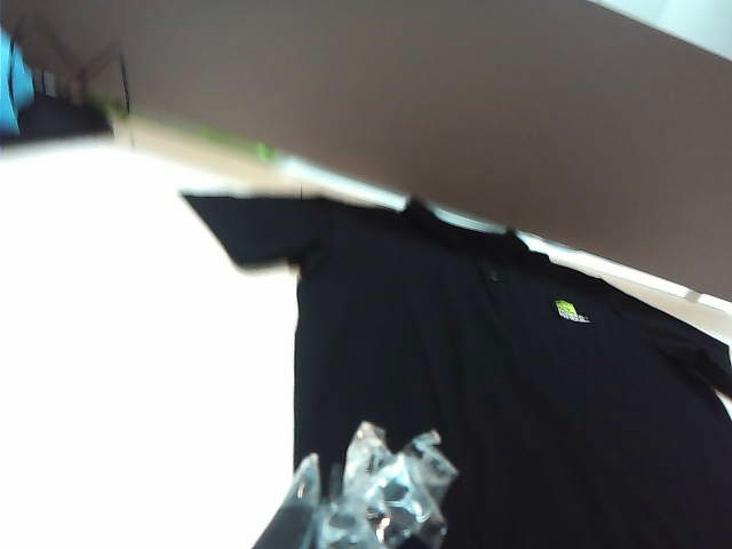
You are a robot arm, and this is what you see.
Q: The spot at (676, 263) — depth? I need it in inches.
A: That's 33.8 inches.
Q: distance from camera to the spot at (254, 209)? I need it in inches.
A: About 23.0 inches.
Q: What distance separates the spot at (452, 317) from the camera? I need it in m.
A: The depth is 0.541 meters.
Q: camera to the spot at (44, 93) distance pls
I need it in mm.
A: I'd estimate 634 millimeters.
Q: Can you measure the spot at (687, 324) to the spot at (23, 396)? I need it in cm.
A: It comes to 82.8 centimeters.
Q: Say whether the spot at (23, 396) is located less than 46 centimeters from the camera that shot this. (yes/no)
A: Yes.
